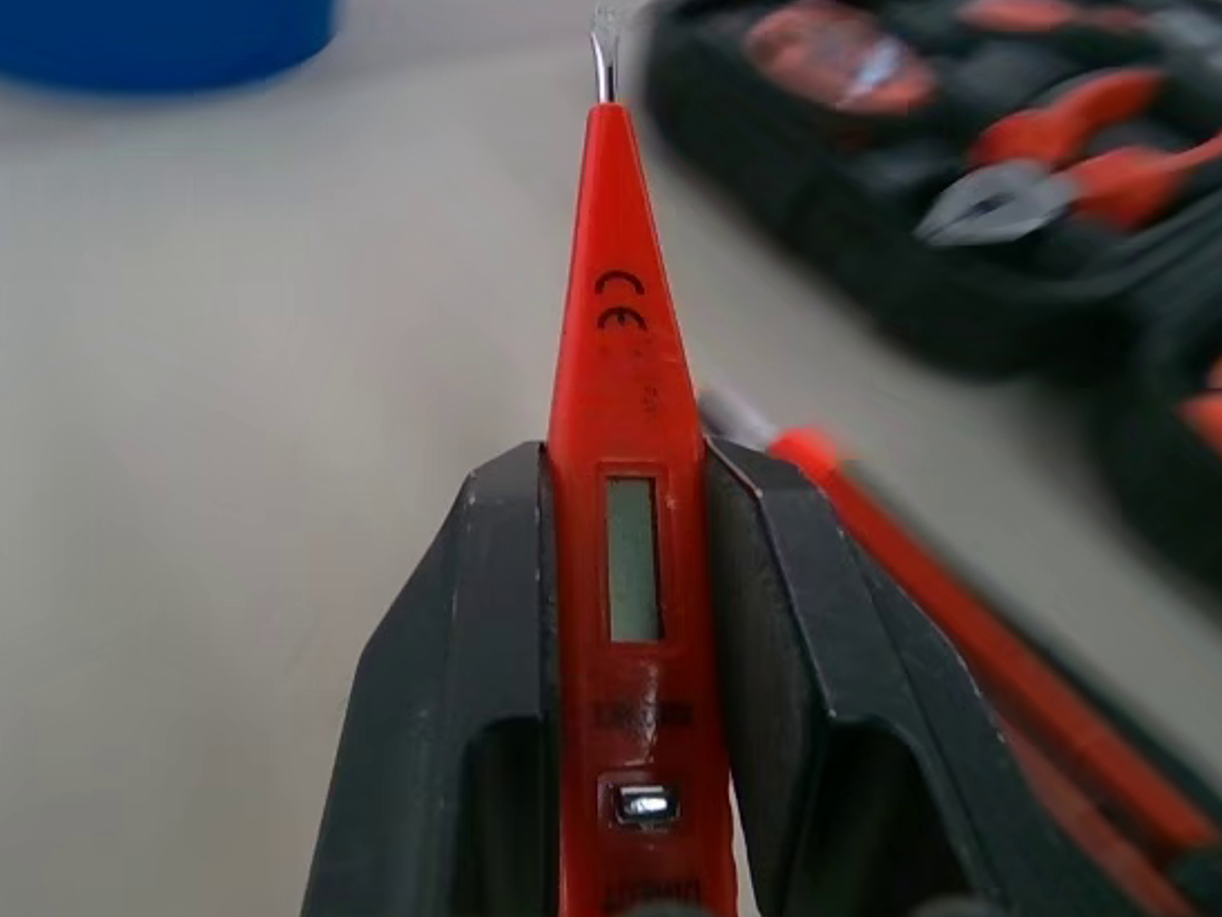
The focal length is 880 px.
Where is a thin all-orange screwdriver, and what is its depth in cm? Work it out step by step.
Location: (614, 413)
Opposite edges: (554, 487), (702, 483)
Apparent size = √((702 − 554)² + (487 − 483)²) = 148 px
Real size ≈ 1.5 cm
Distance from the camera = focal length × real size / apparent size = 880 × 1.5 / 148 = 8.9 cm
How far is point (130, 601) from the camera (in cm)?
13.4
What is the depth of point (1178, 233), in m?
0.20
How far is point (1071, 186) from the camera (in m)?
0.20
